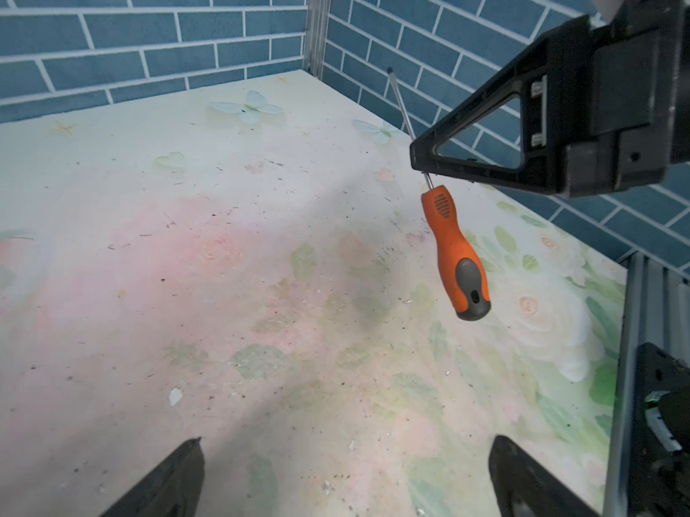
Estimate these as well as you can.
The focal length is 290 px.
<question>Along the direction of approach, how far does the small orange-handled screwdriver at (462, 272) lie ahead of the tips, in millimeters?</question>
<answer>The gripper's remaining advance to be level with the small orange-handled screwdriver at (462, 272) is 100 millimeters.</answer>
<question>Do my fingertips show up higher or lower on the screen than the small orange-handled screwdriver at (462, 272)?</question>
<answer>In the camera image, the fingertips appear lower than the small orange-handled screwdriver at (462, 272).</answer>
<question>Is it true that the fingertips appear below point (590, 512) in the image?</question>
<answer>No.</answer>
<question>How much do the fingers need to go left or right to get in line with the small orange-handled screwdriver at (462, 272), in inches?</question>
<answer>The TCP must translate sideways to align with the small orange-handled screwdriver at (462, 272), by 3.0 inches to the right.</answer>
